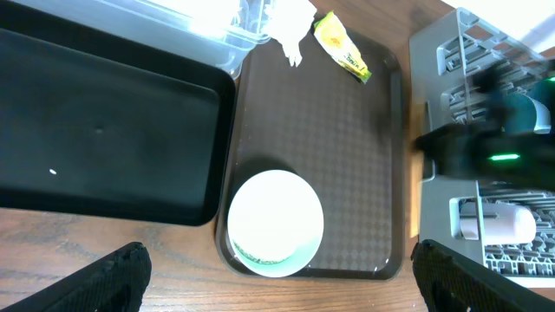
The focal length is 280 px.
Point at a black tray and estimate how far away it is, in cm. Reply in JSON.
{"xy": [116, 108], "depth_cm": 31.4}
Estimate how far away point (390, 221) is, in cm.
45.5
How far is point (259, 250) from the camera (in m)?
0.342
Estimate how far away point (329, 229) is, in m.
0.402
